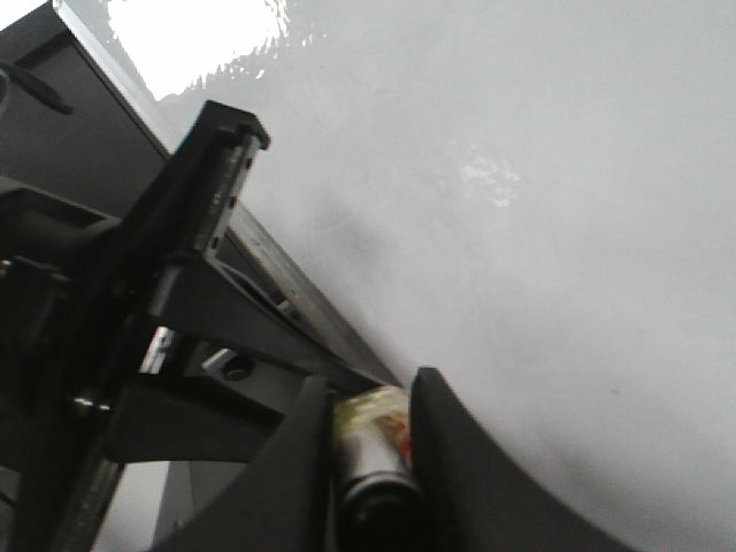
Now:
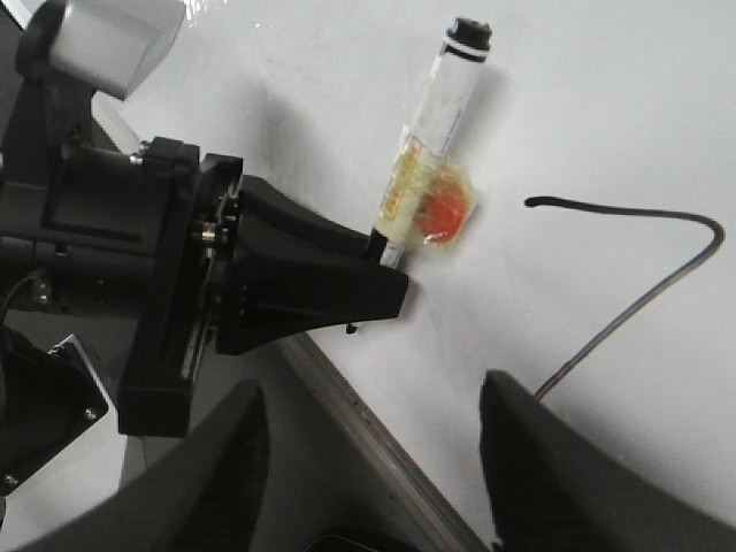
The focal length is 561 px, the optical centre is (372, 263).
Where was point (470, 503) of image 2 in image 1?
hidden
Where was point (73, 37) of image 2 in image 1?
moved
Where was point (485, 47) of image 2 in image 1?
moved
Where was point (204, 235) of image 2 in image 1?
moved
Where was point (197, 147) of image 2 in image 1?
moved
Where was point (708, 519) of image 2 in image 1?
on the gripper
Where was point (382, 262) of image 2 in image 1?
moved
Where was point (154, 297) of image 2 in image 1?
moved
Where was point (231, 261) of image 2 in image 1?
moved
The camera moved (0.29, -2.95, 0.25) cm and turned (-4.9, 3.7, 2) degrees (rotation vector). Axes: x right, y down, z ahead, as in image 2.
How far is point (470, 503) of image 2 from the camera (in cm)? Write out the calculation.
In image 1: hidden, so can't triangulate
Depth by eye ≈ 23.4 cm
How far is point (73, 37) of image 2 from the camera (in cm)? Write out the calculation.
In image 1: it moved, so can't triangulate
Depth by eye ≈ 16.2 cm
